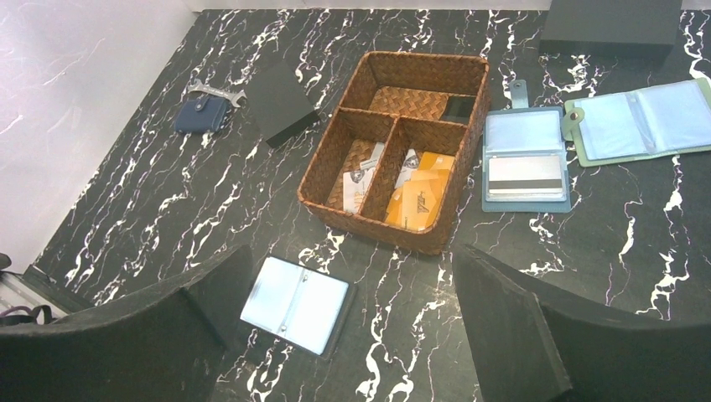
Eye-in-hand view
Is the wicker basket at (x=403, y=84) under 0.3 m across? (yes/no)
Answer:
yes
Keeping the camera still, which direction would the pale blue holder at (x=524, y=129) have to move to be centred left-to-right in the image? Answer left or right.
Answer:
left
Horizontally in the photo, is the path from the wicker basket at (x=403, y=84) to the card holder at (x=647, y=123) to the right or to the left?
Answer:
right
